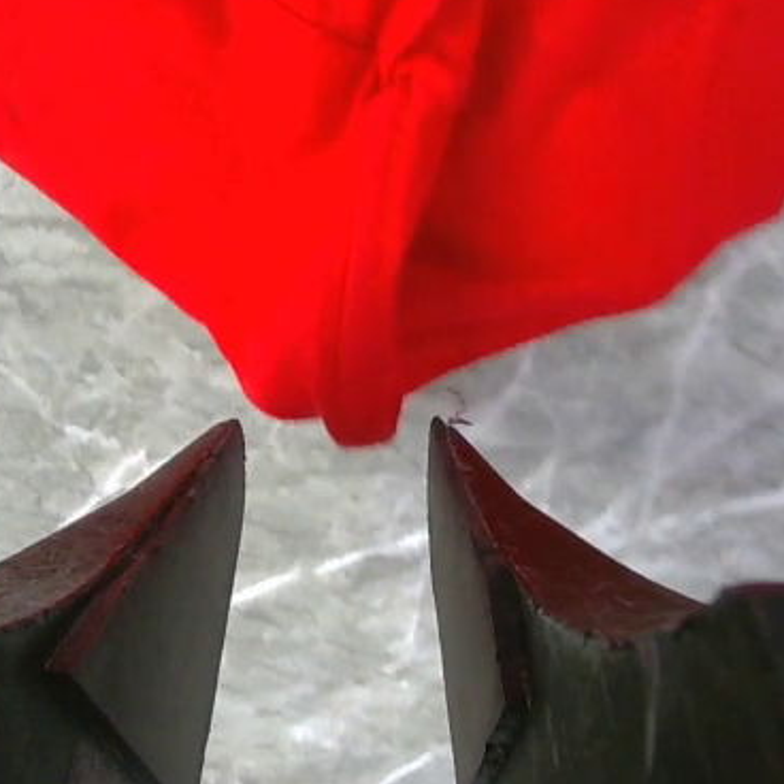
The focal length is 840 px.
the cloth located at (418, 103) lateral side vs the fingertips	right
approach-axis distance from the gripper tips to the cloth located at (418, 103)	4.0 centimeters
